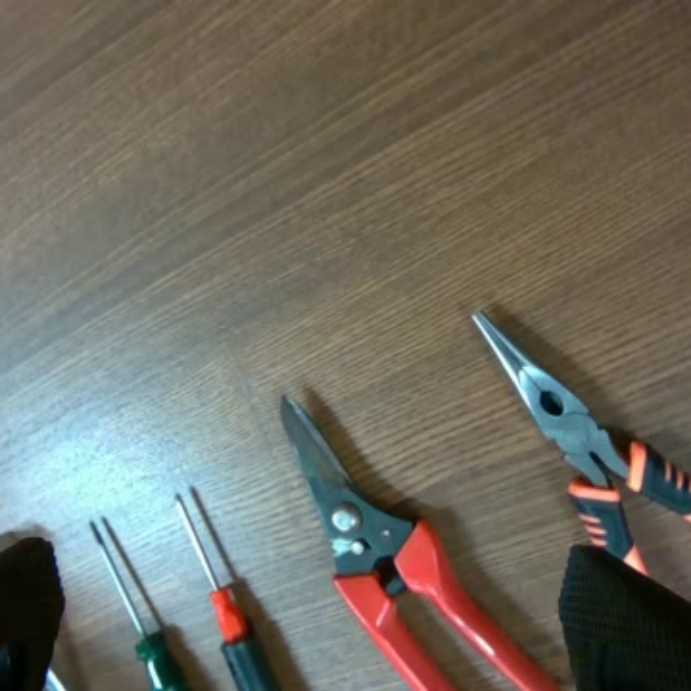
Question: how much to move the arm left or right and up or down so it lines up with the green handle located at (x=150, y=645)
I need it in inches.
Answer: 3.1 inches left, 7.6 inches down

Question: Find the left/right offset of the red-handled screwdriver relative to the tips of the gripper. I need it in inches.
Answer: 1.3 inches left

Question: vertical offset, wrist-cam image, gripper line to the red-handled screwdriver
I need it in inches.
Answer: 6.9 inches down

